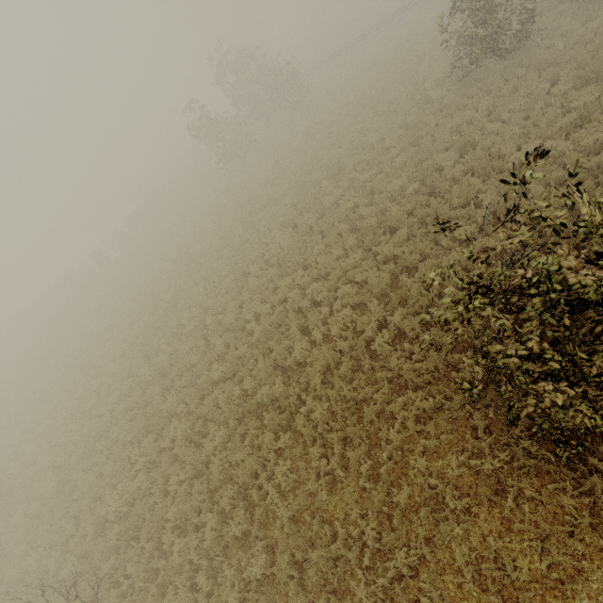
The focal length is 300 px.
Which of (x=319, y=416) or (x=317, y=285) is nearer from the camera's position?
(x=319, y=416)

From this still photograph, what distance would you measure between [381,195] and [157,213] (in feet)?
86.0

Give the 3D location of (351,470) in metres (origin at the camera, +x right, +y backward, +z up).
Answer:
(1.09, -6.54, -3.67)

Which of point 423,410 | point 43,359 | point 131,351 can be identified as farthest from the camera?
point 43,359

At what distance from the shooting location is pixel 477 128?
38.0ft

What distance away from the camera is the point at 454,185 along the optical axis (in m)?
10.8

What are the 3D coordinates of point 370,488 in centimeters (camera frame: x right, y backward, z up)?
(146, -635, -394)

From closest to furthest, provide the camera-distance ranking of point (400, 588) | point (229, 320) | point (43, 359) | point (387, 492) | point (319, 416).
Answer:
point (400, 588), point (387, 492), point (319, 416), point (229, 320), point (43, 359)

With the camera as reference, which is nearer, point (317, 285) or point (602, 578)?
point (602, 578)

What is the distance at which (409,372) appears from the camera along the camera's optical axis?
6.98m

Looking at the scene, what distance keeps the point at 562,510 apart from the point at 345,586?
4.06 m

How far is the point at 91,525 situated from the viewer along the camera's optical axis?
31.8 feet

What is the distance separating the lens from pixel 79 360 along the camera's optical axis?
18.8 m

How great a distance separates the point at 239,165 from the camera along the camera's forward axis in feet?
82.0

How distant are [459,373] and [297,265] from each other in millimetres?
7665

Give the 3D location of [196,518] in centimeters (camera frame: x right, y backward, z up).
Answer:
(-286, -821, -591)

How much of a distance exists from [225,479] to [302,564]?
3.02 metres

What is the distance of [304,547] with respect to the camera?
6.29 m

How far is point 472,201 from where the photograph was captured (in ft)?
30.9

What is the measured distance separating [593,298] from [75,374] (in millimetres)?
20934

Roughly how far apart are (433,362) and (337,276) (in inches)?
186

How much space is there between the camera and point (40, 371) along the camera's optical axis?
67.3ft

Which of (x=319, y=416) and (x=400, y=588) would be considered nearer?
(x=400, y=588)
